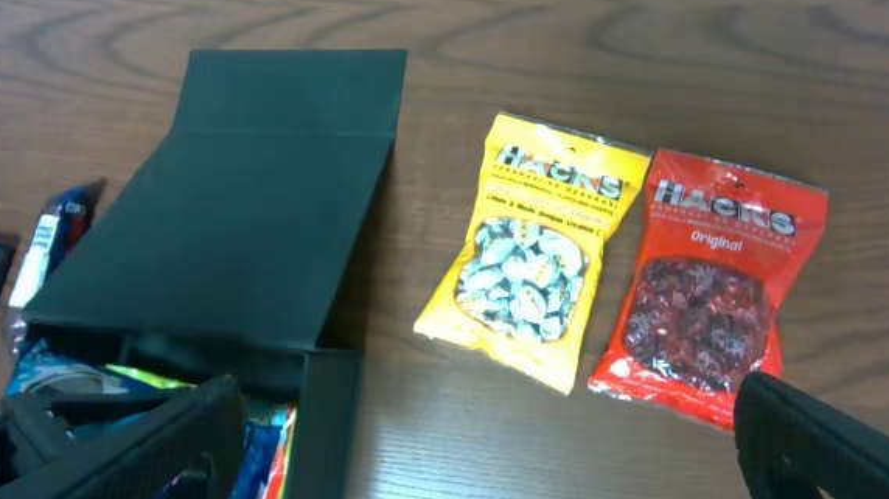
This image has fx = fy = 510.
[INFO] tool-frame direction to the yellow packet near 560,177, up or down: down
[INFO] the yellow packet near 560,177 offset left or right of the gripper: 0.052 metres right
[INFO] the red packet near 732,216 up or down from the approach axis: down
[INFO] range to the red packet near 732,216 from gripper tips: 0.284 metres
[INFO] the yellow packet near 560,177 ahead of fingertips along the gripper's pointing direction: 0.259 metres
